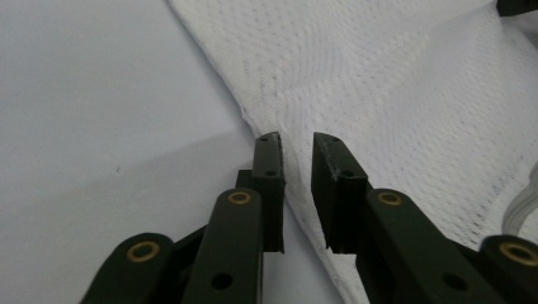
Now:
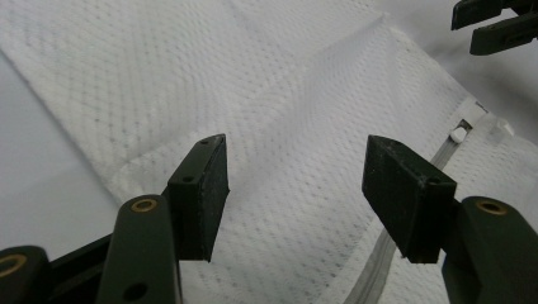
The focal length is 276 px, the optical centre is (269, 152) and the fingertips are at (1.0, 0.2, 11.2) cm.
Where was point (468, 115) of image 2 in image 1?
out of view
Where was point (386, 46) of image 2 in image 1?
[495, 31]
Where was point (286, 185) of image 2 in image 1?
[404, 159]
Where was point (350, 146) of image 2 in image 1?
[463, 127]
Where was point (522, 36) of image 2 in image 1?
out of view
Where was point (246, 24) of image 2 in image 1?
out of view
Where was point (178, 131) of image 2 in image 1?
[308, 77]
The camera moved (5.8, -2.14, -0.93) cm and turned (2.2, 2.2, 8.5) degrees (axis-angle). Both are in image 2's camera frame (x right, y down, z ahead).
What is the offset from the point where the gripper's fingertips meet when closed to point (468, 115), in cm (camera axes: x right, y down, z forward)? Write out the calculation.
In image 1: out of view, so can't triangulate
Depth ≈ 25.1 cm
Right of the camera ≈ 18.3 cm
Down from the camera ≈ -3.3 cm
From the fingertips = (right, down, depth) - fingertips = (18.3, -3.3, 25.1) - (1.0, 0.2, 11.2) = (17.3, -3.5, 13.9) cm
Between the fingers? no
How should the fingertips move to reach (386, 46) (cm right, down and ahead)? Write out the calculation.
In image 1: (495, 31)
Lens distortion: small
With the camera's turn undone = (495, 31) rotated by (-2.2, -2.2, -8.5) degrees = (456, 17)
Disparity in x = 456 - 386 = 70 px
Pixels from centre = 456 - 269 = 187 px
Depth = (focal length × move right - pixels from centre × move ahead) / disparity = (276 × 5.8 - 187 × (-0.93)) / 70 = (1600.8 - (-173.91)) / 70 = 1774.71 / 70 = 25.4 cm
Right of the camera = (x - centre x) × depth / focal length = (386 - 269) × 25.4 / 276 = 10.8 cm
Down from the camera = (y - centre y) × depth / focal length = (46 - 152) × 25.4 / 276 = -9.8 cm
From the fingertips = (right, down, depth) - fingertips = (10.8, -9.8, 25.4) - (1.0, 0.2, 11.2) = (9.8, -10.0, 14.2) cm
Between the fingers? no
